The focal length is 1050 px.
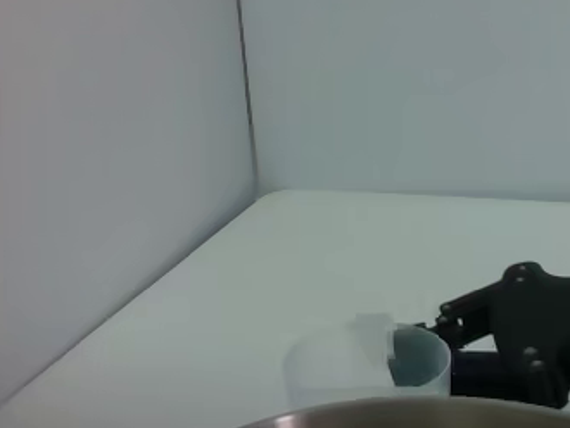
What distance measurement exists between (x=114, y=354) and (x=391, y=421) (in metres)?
0.287

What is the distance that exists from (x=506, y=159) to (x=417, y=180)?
2.94 inches

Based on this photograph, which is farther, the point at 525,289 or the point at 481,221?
the point at 481,221

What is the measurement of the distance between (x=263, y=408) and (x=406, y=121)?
1.164 feet

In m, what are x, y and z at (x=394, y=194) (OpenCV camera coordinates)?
(0.090, -0.016, 0.868)

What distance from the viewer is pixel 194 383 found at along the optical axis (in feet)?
1.929

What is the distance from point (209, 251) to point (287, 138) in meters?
0.150

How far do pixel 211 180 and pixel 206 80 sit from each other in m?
0.077

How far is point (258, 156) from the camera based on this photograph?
899mm

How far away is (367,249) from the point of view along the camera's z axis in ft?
2.488

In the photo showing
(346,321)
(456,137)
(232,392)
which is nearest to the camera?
(232,392)

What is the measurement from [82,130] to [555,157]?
371 millimetres

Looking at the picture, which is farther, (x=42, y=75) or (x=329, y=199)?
(x=329, y=199)

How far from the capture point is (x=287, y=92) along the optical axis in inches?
34.24

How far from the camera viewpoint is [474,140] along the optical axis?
32.73 inches

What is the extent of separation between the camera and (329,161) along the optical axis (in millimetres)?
879

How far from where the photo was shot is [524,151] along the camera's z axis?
0.821 metres

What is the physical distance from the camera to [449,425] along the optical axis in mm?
379

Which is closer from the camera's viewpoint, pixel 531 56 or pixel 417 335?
pixel 417 335

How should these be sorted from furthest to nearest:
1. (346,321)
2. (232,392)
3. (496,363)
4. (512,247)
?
(512,247) → (346,321) → (232,392) → (496,363)

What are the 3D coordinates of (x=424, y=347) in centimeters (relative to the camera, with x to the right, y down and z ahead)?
(6.4, 6.2, 48.2)

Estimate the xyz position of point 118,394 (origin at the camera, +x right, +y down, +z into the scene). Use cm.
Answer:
(-9.3, 10.1, 58.4)

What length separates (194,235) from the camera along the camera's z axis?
0.796 meters
